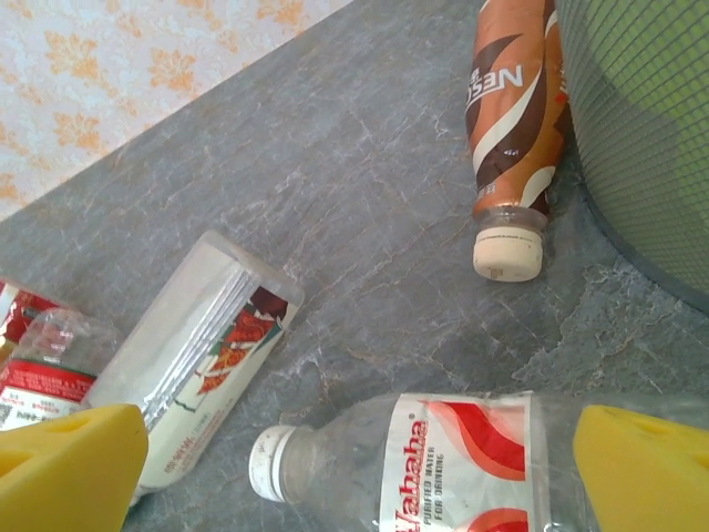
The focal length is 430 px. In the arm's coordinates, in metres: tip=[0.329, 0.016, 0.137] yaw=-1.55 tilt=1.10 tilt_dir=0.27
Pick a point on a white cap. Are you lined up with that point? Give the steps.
White cap: at (265, 463)
Where the gripper would land if it went straight down: (444, 464)
Error right in the image ≈ -0.083 m
Error up in the image ≈ 0.008 m
Image right, in the arm's axes = (cos(yaw), sin(yaw)) = (cos(-1.55), sin(-1.55)) = (0.021, -1.000)
Image up, in the arm's axes = (-sin(yaw), cos(yaw)) = (1.000, 0.021)
Move = error right × image right + error up × image up = -0.083 × (0.021, -1.000) + 0.008 × (1.000, 0.021) = (0.006, 0.083) m
New position = tip + move = (0.329, 0.016) + (0.006, 0.083) = (0.335, 0.099) m
Length of the move = √(0.006² + 0.083²) = 0.083 m
Lined up (within 0.02 m)? 0.083 ≥ 0.02, so no
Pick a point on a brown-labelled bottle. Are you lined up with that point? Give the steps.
Brown-labelled bottle: at (512, 111)
Where the gripper would land if it went straight down: (444, 464)
Error right in the image ≈ 0.050 m
Error up in the image ≈ 0.159 m
Image right, in the arm's axes = (cos(yaw), sin(yaw)) = (cos(-1.55), sin(-1.55)) = (0.021, -1.000)
Image up, in the arm's axes = (-sin(yaw), cos(yaw)) = (1.000, 0.021)
Move = error right × image right + error up × image up = 0.050 × (0.021, -1.000) + 0.159 × (1.000, 0.021) = (0.160, -0.047) m
New position = tip + move = (0.329, 0.016) + (0.160, -0.047) = (0.489, -0.031) m
Length of the move = √(0.160² + (-0.047)²) = 0.167 m
Lined up (within 0.02 m)? 0.167 ≥ 0.02, so no
